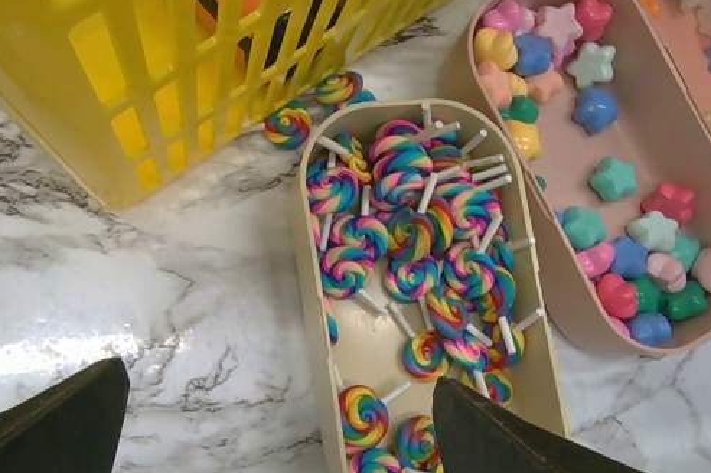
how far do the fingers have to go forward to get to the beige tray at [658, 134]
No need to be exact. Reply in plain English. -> In the gripper's forward direction, the gap from the tips to the beige tray at [658, 134] measures 7 inches.
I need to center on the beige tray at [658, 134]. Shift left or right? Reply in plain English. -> Horizontally, the beige tray at [658, 134] is offset from the gripper to the right.
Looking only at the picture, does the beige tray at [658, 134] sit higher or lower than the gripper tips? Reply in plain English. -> In the picture, the beige tray at [658, 134] appears higher than the gripper tips.
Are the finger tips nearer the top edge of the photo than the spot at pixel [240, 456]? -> Yes.
